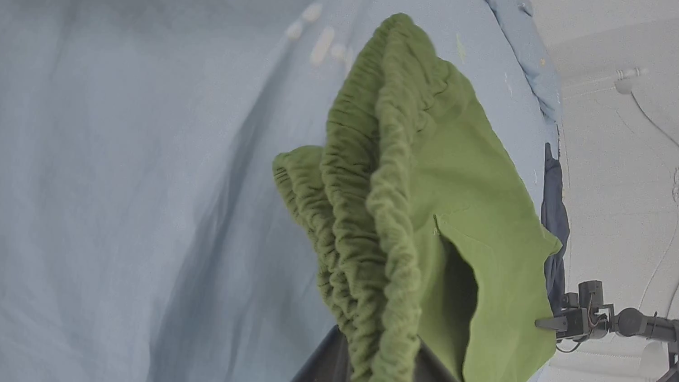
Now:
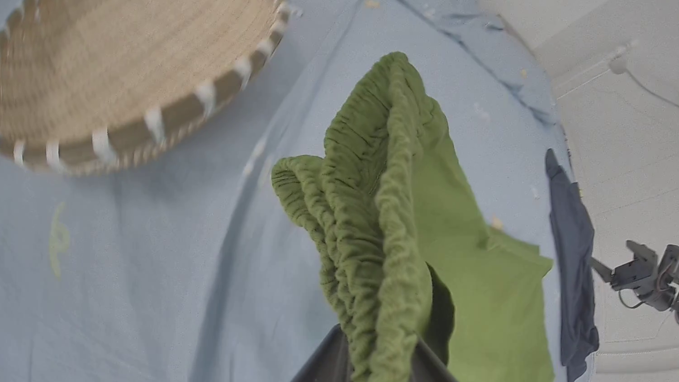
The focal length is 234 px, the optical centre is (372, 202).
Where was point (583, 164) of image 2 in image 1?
[569, 167]
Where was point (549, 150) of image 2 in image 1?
[547, 144]
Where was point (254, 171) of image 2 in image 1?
[289, 34]
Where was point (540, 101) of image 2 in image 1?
[549, 95]
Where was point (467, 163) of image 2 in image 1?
[495, 126]
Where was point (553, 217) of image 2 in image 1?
[544, 206]
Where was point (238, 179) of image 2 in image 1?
[264, 37]
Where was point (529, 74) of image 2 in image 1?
[545, 65]
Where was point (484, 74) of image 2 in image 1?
[509, 50]
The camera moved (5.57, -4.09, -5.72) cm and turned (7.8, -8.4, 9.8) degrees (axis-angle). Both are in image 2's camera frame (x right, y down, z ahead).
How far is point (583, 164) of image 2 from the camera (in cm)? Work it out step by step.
Match in image 1: (569, 167)
Lens distortion: too large to triangulate
Estimated depth ≈ 82.3 cm
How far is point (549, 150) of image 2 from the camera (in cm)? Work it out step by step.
Match in image 1: (547, 144)
Lens distortion: too large to triangulate
Estimated depth ≈ 66.0 cm
